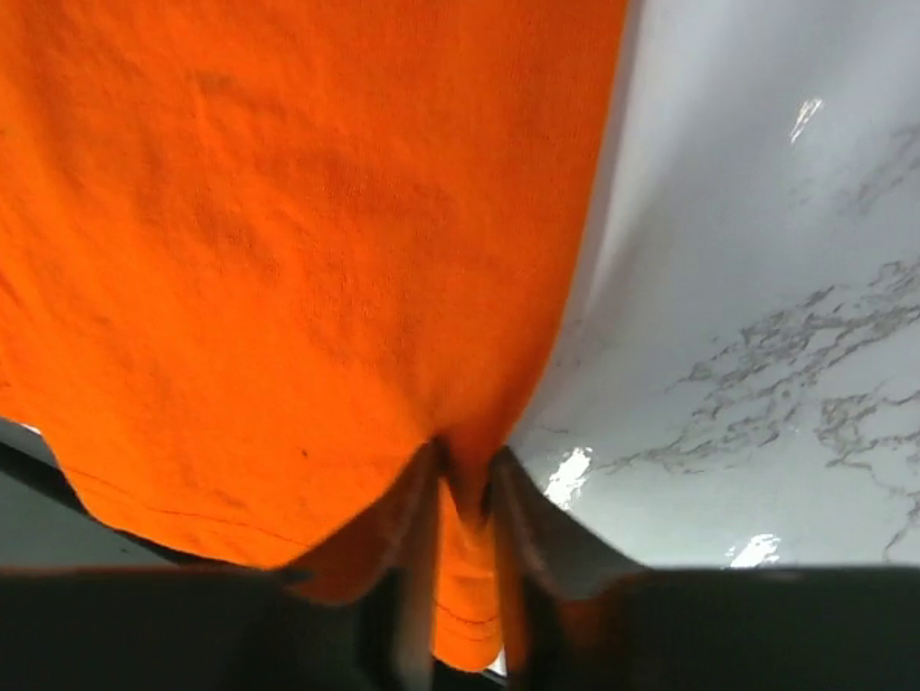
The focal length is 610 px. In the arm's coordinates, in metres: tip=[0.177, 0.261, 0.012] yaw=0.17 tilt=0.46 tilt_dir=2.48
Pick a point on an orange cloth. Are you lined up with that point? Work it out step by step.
Orange cloth: at (280, 229)
Going straight down, the gripper lands at: (464, 458)
Error right in the picture ~ -0.039 m
Error up in the picture ~ 0.055 m
Picture right, in the arm's axes = (cos(yaw), sin(yaw)) = (cos(0.17), sin(0.17)) = (0.986, 0.169)
Picture up, in the arm's axes = (-sin(yaw), cos(yaw)) = (-0.169, 0.986)
Move = error right * picture right + error up * picture up = -0.039 * (0.986, 0.169) + 0.055 * (-0.169, 0.986) = (-0.048, 0.048) m
Target = tip + move = (0.177, 0.261) + (-0.048, 0.048) = (0.129, 0.309) m
Length of the move = sqrt((-0.048)**2 + 0.048**2) = 0.068 m
Lined up (within 0.02 m)? 0.068 >= 0.02, so no
